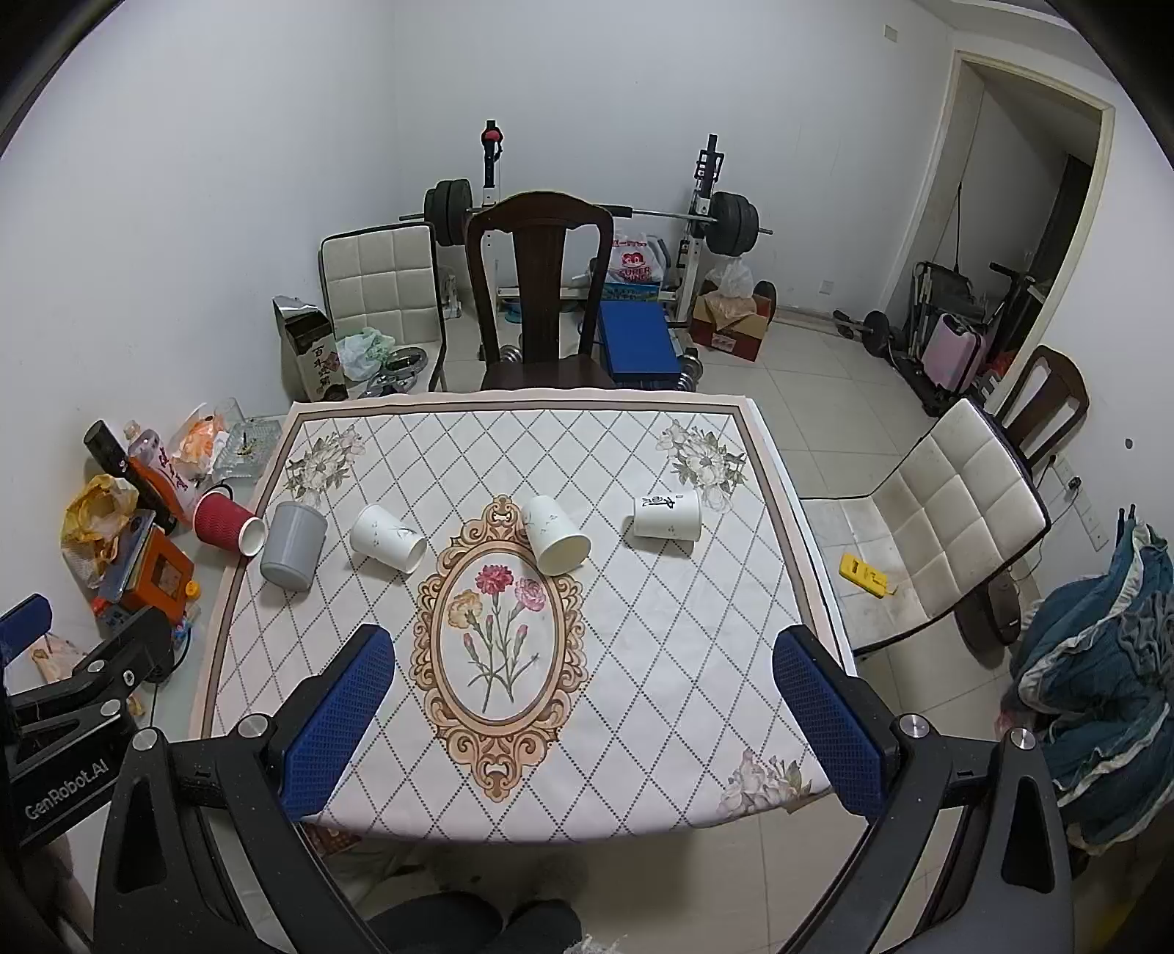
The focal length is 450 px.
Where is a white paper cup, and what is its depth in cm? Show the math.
Position in the image: (560, 544)
Edges: (522, 507), (575, 567)
Size in the image = √((575 - 522)² + (567 - 507)²) = 80 px
Actual size ≈ 10.4 cm
Distance from the camera = focal length × actual size / size in the image = 450 × 10.4 / 80 = 58.5 cm
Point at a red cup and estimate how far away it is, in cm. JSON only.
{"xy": [221, 521], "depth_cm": 51.7}
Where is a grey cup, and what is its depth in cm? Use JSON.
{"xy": [295, 541], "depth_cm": 51.0}
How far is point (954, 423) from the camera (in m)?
0.805
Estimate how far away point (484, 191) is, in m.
1.662
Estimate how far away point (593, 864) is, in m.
0.853
